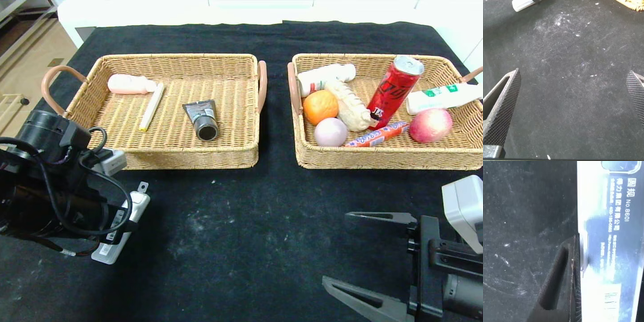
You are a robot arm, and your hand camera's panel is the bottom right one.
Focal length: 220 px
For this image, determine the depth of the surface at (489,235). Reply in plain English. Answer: The depth is 12.2cm.
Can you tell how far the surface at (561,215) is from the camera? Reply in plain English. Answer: The depth is 11.2cm.
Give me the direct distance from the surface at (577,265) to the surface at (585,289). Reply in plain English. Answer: 2.2cm or so.
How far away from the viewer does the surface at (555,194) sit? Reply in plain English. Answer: 10.7cm from the camera.
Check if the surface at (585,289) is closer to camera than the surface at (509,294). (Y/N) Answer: Y
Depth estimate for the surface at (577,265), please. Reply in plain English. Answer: I'd estimate 10.0cm.
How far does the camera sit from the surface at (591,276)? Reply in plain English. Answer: It's about 11.3cm away.
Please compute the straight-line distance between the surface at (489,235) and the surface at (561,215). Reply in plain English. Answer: The distance is about 4.1cm.
